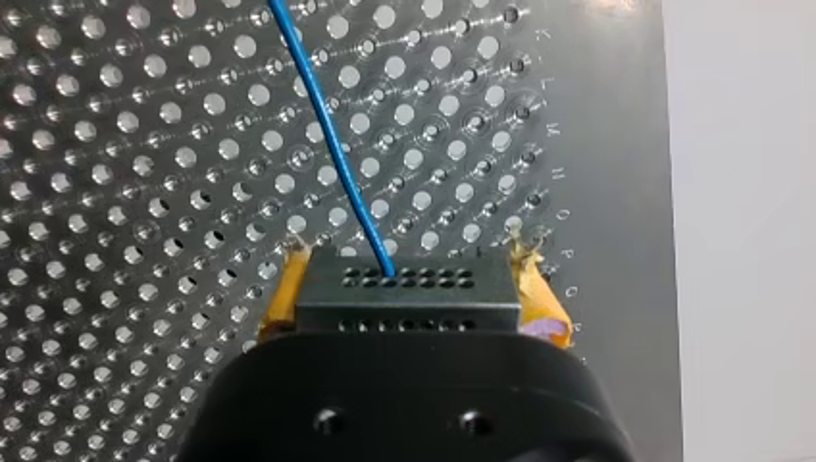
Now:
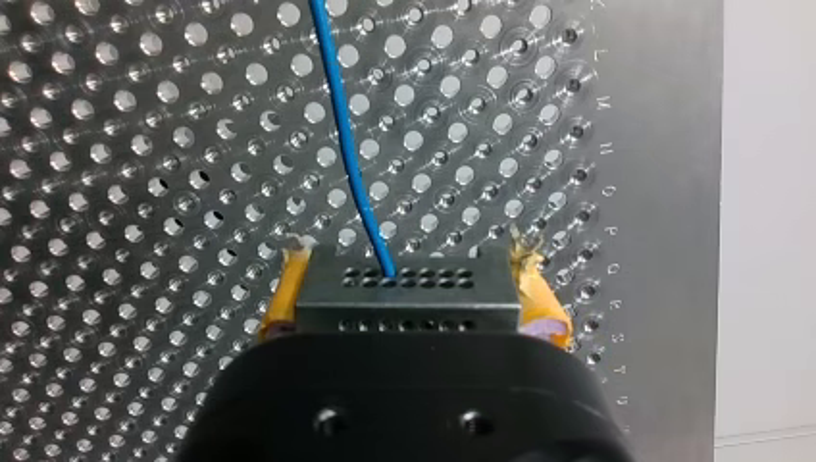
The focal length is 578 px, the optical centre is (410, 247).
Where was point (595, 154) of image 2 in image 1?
[548, 179]
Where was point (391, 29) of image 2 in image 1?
[345, 59]
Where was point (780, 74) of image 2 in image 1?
[727, 101]
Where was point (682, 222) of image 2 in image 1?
[639, 246]
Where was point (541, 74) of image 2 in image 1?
[492, 102]
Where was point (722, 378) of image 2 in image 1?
[690, 403]
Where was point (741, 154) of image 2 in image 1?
[694, 179]
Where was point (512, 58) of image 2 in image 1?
[463, 87]
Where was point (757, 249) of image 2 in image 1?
[716, 272]
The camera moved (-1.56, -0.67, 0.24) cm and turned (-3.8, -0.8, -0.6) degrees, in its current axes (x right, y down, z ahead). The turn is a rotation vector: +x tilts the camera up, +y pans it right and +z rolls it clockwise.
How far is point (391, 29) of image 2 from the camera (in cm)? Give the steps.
Same point in image 1: (345, 59)
Lens distortion: small
Corrected for the turn = (345, 59) rotated by (3.8, 0.8, 0.6) degrees = (354, 15)
Shift in x = 354 - 391 = -37 px
Pixels from centre = 354 - 410 = -56 px
Depth = (focal length * move right - pixels from centre * move ahead) / shift = (578 * (-1.56) - (-56) * 0.24) / (-37) = (-901.68 - (-13.44)) / (-37) = -888.24 / (-37) = 24.0 cm
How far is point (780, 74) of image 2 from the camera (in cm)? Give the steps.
Same point in image 1: (727, 101)
Lens distortion: small
Corrected for the turn = (727, 101) rotated by (3.8, 0.8, 0.6) degrees = (746, 62)
Shift in x = 746 - 780 = -34 px
Pixels from centre = 746 - 410 = 336 px
Depth = (focal length * move right - pixels from centre * move ahead) / shift = (578 * (-1.56) - 336 * 0.24) / (-34) = (-901.68 - 80.64) / (-34) = -982.32 / (-34) = 28.9 cm
